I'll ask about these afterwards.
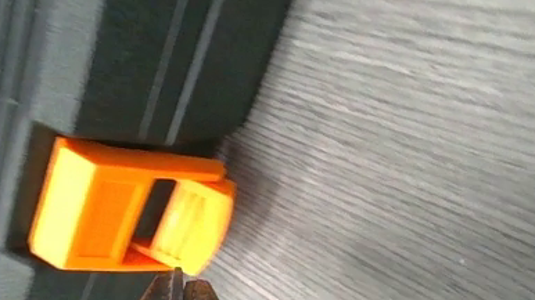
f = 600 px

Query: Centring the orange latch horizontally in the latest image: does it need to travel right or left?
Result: right
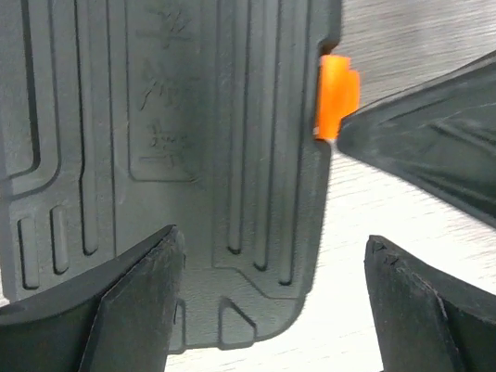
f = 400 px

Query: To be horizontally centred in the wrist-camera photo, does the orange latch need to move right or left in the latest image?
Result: left
